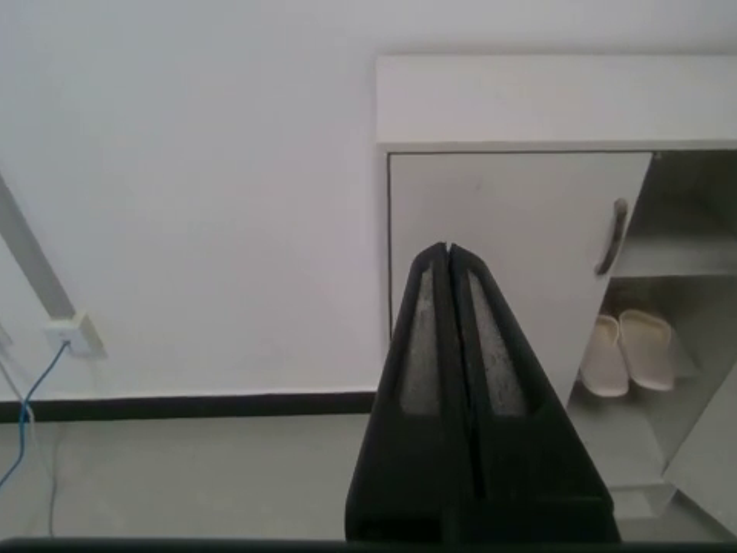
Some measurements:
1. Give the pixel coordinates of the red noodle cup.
not in frame
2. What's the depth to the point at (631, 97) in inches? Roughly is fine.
19
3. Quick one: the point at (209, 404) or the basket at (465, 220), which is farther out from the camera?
no basket visible
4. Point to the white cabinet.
(591, 100)
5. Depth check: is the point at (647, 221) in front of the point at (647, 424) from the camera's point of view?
yes
